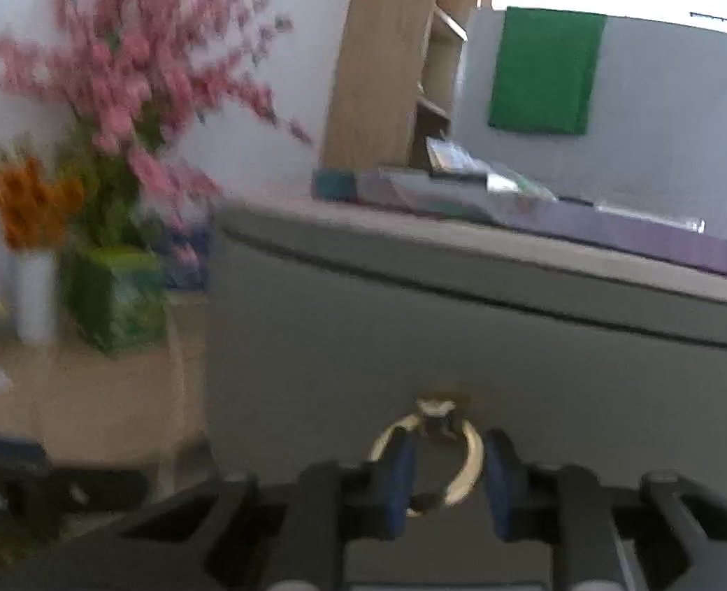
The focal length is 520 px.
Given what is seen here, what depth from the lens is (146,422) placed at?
1.022 metres

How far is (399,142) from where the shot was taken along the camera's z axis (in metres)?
1.814

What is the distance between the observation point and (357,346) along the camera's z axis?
0.609 ft

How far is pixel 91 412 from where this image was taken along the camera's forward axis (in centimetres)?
89.9

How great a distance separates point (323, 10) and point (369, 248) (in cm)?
190.5

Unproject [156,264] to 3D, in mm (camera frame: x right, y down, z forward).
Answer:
(-439, -67, 1031)

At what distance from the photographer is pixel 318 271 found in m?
0.196

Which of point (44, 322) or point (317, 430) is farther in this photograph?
point (44, 322)

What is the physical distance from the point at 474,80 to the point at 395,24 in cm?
37.8

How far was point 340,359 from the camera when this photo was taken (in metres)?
0.191

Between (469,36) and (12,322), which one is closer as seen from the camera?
(12,322)

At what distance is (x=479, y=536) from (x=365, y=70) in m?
1.935

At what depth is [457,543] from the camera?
0.165 m

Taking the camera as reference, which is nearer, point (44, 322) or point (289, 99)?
point (44, 322)

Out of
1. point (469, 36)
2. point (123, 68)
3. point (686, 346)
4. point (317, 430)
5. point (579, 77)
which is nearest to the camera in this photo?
point (686, 346)

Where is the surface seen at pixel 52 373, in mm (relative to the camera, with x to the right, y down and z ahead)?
(-605, 139, 860)

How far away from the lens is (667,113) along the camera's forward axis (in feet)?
4.880

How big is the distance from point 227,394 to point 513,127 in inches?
70.04

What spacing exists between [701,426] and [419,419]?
98mm

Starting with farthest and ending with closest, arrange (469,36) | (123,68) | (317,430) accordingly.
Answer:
1. (469,36)
2. (123,68)
3. (317,430)

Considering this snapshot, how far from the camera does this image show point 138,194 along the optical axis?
113.1 centimetres

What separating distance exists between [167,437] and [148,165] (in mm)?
602

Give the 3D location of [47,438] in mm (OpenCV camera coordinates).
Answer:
(-605, 253, 815)
